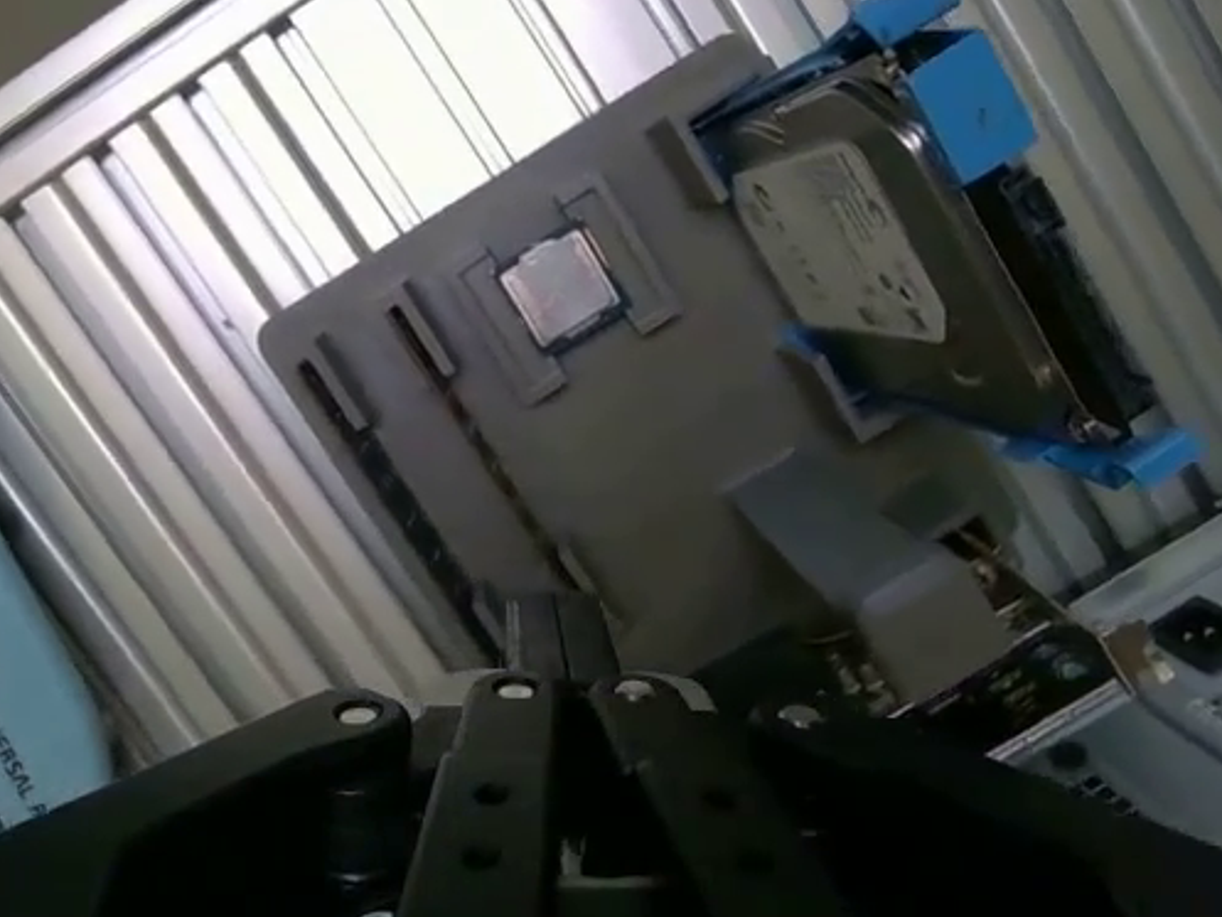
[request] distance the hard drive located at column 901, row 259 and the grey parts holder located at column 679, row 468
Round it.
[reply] Roughly 14 cm.
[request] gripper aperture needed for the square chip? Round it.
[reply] Roughly 3 cm.
